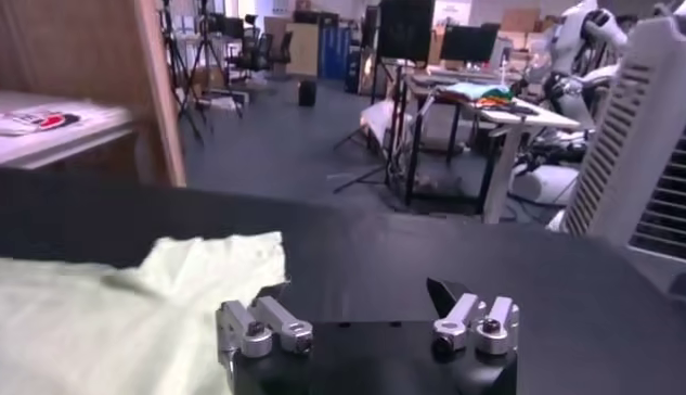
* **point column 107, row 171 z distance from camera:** 1.3 metres
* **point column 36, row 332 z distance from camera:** 0.3 metres
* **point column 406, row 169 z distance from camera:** 2.6 metres
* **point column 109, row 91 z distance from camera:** 1.4 metres
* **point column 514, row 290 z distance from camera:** 0.4 metres
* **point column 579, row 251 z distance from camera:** 0.5 metres
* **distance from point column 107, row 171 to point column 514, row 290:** 1.3 metres
